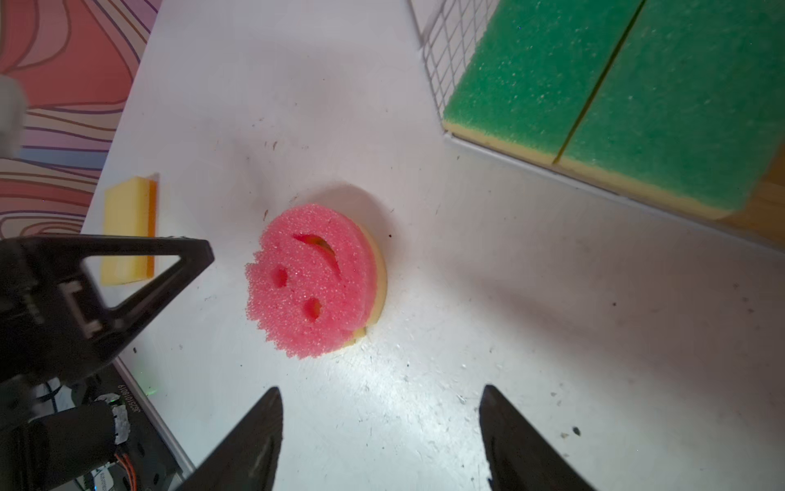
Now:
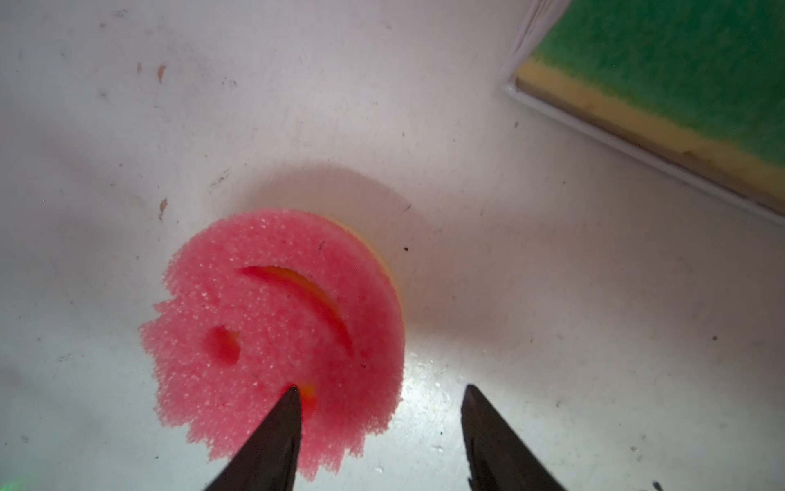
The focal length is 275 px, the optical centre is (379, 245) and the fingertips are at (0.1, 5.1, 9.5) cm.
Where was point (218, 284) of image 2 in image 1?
[282, 242]
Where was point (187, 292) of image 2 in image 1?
[268, 246]
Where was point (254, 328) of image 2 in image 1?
[295, 266]
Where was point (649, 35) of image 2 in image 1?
[499, 103]
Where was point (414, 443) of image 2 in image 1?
[390, 371]
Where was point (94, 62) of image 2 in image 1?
[246, 142]
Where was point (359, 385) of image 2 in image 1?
[342, 298]
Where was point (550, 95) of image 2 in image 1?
[469, 138]
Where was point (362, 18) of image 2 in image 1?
[372, 108]
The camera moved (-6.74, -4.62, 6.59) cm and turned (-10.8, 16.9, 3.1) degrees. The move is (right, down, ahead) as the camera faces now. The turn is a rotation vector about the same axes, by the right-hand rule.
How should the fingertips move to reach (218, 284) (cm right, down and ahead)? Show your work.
Match in image 1: (282, 242)
Lens distortion: small
Without the rotation = (282, 242) rotated by (10.8, -16.9, -3.1) degrees = (172, 193)
Shift in y = 193 - 284 = -91 px
Pixels from centre = 193 - 245 = -52 px
Depth = (focal length × move down - pixels from centre × move ahead) / shift = (275 × (-4.62) - (-52) × 6.59) / (-91) = (-1270.5 - (-342.68)) / (-91) = -927.82 / (-91) = 10.2 cm
Right of the camera = (x - centre x) × depth / focal length = (218 - 379) × 10.2 / 275 = -6.0 cm
Down from the camera = (y - centre y) × depth / focal length = (284 - 245) × 10.2 / 275 = 1.4 cm
From the fingertips = (right, down, depth) - fingertips = (-6.0, 1.4, 10.2) - (0.1, 5.1, 9.5) = (-6.1, -3.7, 0.7) cm
Is that point where the fingertips would close? no
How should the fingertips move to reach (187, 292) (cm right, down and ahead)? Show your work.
Match in image 1: (268, 246)
Lens distortion: small
Without the rotation = (268, 246) rotated by (10.8, -16.9, -3.1) degrees = (153, 198)
Shift in y = 198 - 292 = -94 px
Pixels from centre = 198 - 245 = -47 px
Depth = (focal length × move down - pixels from centre × move ahead) / shift = (275 × (-4.62) - (-47) × 6.59) / (-94) = (-1270.5 - (-309.73)) / (-94) = -960.77 / (-94) = 10.2 cm
Right of the camera = (x - centre x) × depth / focal length = (187 - 379) × 10.2 / 275 = -7.1 cm
Down from the camera = (y - centre y) × depth / focal length = (292 - 245) × 10.2 / 275 = 1.7 cm
From the fingertips = (right, down, depth) - fingertips = (-7.1, 1.7, 10.2) - (0.1, 5.1, 9.5) = (-7.2, -3.4, 0.7) cm
Is that point where the fingertips would close? no
